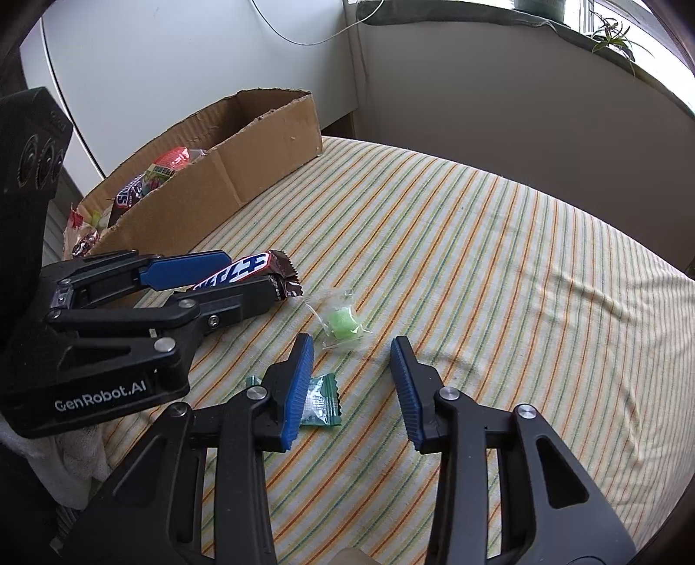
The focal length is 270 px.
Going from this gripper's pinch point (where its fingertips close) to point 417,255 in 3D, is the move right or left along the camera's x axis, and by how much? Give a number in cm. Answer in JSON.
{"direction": "right", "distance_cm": 3.9}

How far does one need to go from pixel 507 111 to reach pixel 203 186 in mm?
591

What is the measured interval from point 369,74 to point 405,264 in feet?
2.10

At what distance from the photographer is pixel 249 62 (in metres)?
0.34

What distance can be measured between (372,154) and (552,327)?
0.20 m

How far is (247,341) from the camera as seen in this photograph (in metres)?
0.14

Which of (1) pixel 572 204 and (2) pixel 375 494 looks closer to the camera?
(2) pixel 375 494

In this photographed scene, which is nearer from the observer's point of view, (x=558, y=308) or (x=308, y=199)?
(x=558, y=308)

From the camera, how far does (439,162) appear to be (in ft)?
0.69

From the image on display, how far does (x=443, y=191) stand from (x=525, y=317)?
0.11 metres

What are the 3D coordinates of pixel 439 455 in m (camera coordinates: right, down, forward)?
(0.039, 0.077, 0.091)

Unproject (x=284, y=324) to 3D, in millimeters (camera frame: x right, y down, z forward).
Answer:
(-35, 26, 140)

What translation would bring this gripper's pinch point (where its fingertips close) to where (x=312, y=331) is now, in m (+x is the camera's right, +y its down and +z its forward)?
(-0.020, -0.007, 0.006)

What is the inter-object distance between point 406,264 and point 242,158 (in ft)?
0.46

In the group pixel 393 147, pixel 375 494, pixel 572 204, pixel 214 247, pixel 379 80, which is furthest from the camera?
pixel 379 80

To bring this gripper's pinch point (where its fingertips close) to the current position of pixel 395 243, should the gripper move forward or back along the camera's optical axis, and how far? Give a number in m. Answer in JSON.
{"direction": "forward", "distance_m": 0.032}

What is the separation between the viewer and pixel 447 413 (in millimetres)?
69

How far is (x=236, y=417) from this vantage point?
0.209 feet

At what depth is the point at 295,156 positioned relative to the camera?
216 mm

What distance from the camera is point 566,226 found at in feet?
0.50

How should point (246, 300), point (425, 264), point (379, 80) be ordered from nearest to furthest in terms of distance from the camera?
point (246, 300)
point (425, 264)
point (379, 80)

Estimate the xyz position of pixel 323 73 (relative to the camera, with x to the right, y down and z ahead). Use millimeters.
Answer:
(-58, -462, 486)

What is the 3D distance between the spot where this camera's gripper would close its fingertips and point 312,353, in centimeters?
2.1

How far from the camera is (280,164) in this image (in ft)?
0.68

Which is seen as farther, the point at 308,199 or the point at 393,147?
the point at 393,147

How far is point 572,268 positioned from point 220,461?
0.665 ft

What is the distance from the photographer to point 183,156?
159 mm
